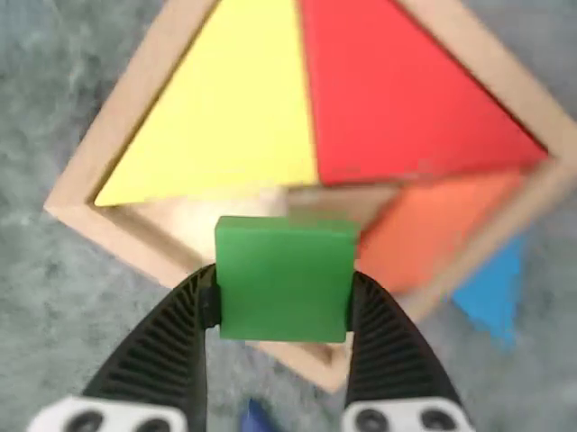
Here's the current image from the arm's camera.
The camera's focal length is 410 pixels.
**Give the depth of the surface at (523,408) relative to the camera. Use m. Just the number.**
0.173

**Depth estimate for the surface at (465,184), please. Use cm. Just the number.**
13.4

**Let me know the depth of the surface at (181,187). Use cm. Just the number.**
13.2

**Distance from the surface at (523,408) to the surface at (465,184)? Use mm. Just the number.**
109

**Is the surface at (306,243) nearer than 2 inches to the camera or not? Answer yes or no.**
no

